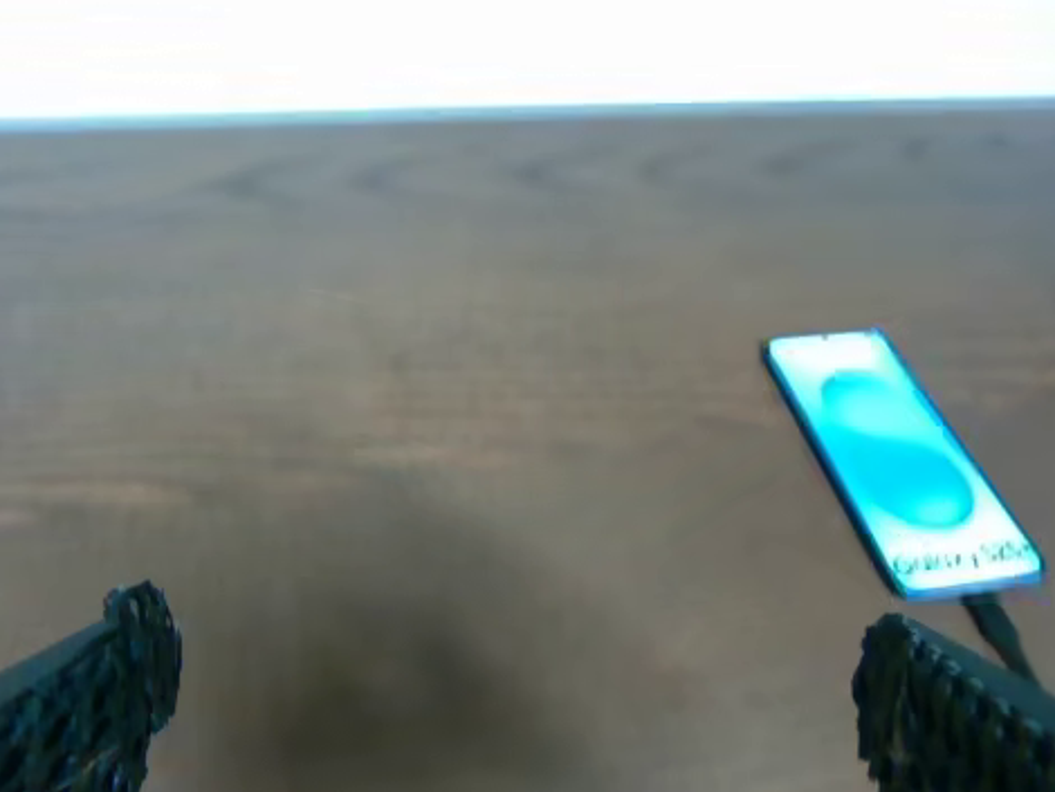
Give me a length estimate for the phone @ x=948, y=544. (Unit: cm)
Best guess, 15.6 centimeters.
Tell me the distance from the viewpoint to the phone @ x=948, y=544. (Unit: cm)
32.5 centimeters from the camera.
